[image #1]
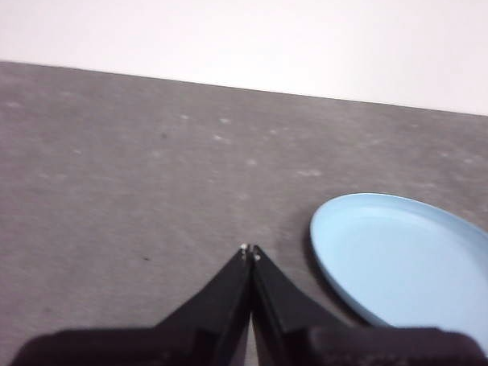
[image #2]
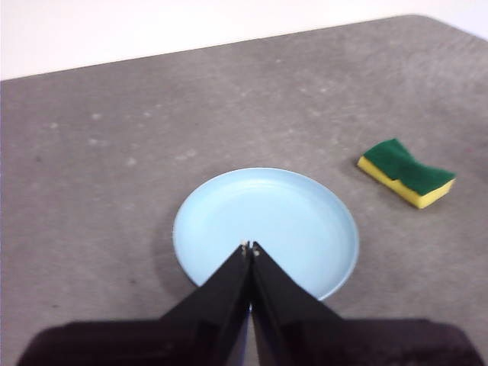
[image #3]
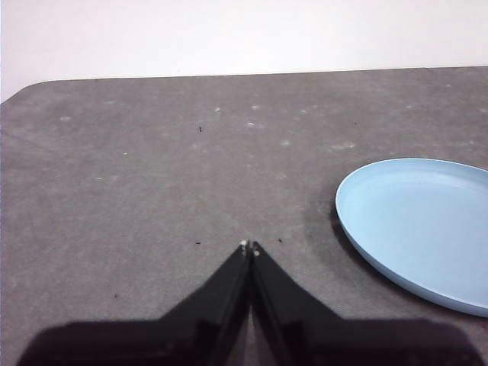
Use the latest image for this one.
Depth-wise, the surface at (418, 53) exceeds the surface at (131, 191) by 39.6 centimeters.
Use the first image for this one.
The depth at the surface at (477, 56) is 80.2 centimeters.
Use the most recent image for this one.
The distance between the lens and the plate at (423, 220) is 32.8 centimeters.
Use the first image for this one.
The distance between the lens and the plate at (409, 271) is 33.5 centimeters.
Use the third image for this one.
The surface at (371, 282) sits 27.1 centimeters from the camera.
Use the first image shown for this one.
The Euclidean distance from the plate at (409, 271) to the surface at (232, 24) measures 56.4 centimeters.
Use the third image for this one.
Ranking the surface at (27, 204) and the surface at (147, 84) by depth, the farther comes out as the surface at (147, 84).
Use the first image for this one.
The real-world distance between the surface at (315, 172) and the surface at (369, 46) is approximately 41.9 centimeters.
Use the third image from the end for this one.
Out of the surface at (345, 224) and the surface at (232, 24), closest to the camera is the surface at (345, 224).
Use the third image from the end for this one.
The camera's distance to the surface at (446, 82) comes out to 82.9 centimeters.
